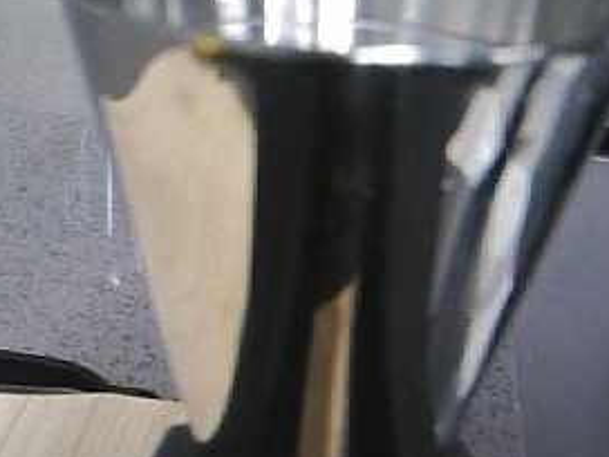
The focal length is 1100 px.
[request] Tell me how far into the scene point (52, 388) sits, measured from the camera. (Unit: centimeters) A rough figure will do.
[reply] 34
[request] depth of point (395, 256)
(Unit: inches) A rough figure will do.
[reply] 3
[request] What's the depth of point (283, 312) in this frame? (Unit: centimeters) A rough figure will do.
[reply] 8
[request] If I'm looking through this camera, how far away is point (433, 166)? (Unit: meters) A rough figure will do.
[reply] 0.07
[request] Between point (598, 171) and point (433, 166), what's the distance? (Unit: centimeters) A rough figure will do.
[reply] 71
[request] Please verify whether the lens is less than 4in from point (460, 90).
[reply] Yes
